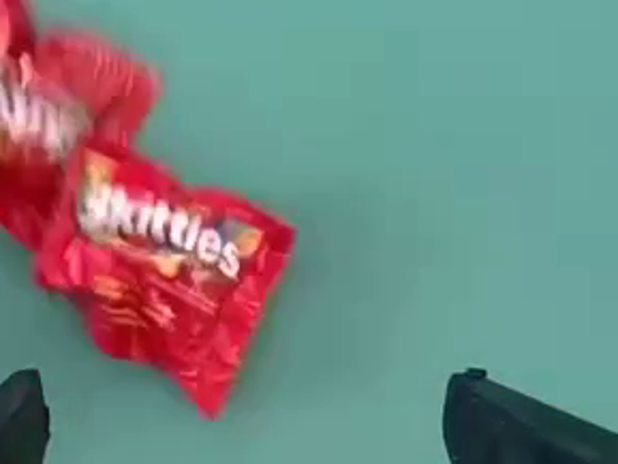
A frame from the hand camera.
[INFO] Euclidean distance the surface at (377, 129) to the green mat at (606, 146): 8.2cm
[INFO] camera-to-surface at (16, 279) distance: 23.6cm
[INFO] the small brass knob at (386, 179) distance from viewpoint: Can't see any small brass knob
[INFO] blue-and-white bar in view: No
